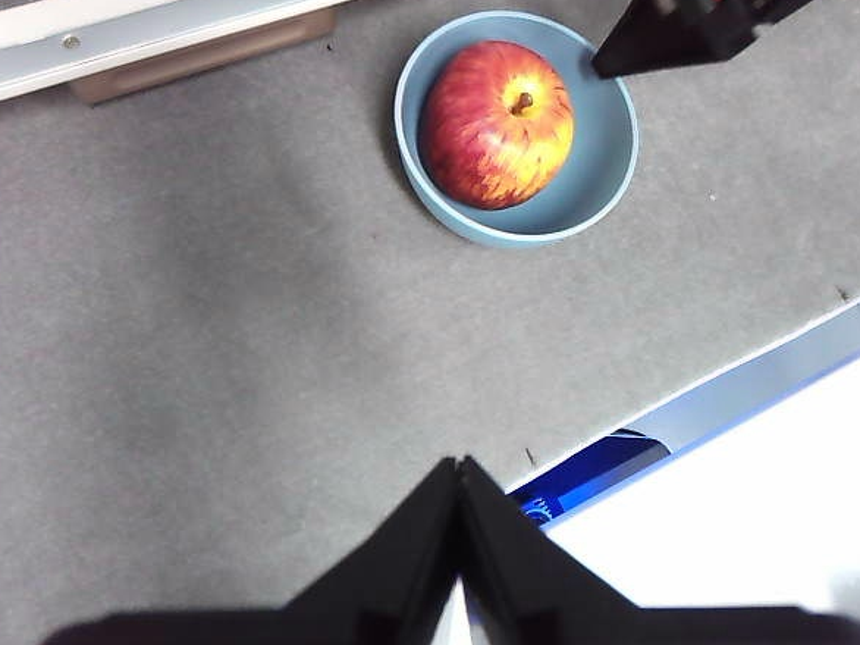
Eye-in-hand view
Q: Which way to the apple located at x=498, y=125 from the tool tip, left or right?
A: right
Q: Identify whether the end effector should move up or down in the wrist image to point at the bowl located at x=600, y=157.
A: up
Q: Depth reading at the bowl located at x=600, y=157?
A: roughly 33.6 centimetres
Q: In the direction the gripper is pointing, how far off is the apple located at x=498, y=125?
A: roughly 21.5 centimetres
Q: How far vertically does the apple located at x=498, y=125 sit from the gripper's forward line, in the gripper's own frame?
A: up by 5.7 centimetres
